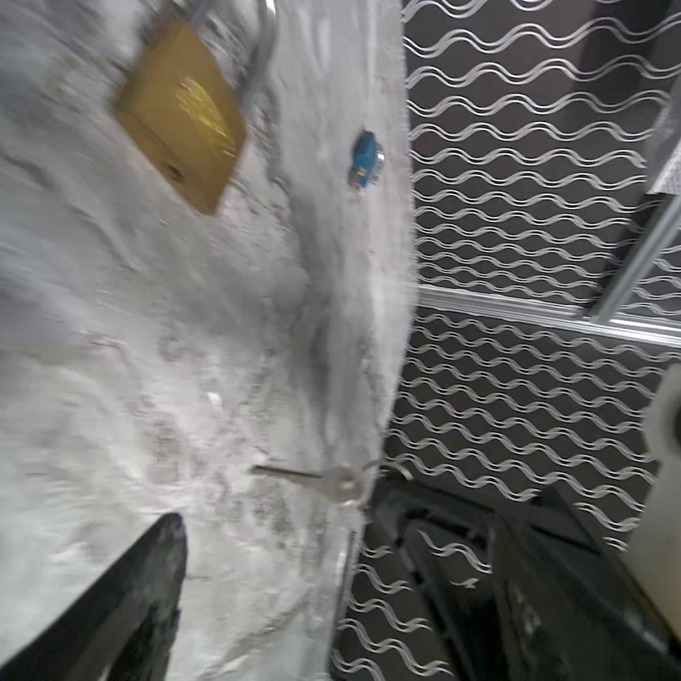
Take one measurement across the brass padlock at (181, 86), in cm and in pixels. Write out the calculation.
Actual span ≈ 4.9 cm
Edge pixels: (133, 66), (244, 112)
Span in the image = √((244 - 133)² + (112 - 66)²) = 120 px
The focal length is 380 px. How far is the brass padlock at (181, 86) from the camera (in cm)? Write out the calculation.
Depth = focal length · actual span / span in the image = 380 · 4.9 / 120 = 15.5 cm
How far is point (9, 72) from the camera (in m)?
0.107
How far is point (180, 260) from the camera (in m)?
0.178
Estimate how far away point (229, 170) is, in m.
0.181
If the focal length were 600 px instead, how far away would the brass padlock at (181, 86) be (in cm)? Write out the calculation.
Depth = focal length · actual span / span in the image = 600 · 4.9 / 120 = 24.5 cm
